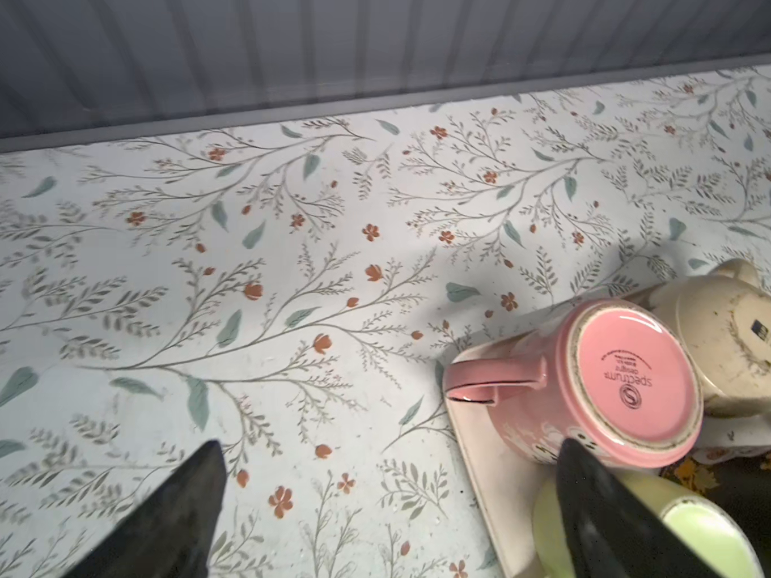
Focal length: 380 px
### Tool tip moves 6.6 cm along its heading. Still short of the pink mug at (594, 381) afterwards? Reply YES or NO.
YES.

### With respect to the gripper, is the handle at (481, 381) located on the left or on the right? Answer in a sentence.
For alignment with the handle at (481, 381), the direction of travel is right.

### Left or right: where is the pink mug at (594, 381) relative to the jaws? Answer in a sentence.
Horizontally, the pink mug at (594, 381) is offset from the gripper to the right.

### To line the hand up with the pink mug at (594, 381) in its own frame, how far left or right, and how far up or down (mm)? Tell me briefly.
It's 113 mm to the right and 69 mm down.

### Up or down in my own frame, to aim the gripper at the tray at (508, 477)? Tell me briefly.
You'd move down.

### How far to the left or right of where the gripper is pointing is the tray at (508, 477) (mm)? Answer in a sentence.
Compared with the fingertips, the tray at (508, 477) sits off to the side by 90 mm to the right.

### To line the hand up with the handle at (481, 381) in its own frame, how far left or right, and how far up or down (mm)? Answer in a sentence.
The gripper should go 61 mm to the right and 100 mm down.

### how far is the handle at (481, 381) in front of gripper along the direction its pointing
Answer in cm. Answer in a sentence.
The forward offset of the handle at (481, 381) from the gripper's fingertips along the approach axis is 12.2 cm.

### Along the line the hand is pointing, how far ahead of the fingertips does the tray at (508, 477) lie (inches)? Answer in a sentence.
Along where the gripper points, the separation between its tips and the tray at (508, 477) is 4.7 in.

